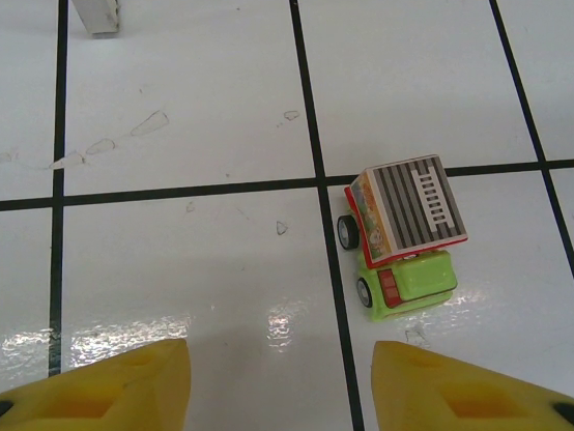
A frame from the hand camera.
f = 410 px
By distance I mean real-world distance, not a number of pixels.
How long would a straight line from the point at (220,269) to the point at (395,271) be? Around 0.062 m
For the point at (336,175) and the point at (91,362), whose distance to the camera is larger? The point at (336,175)
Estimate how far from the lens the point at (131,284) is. Around 0.144 m
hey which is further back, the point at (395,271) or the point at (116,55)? The point at (116,55)
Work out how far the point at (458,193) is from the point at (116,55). Around 0.153 m
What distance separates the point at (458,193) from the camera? Around 0.172 m
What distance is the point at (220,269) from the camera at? Around 0.150 m
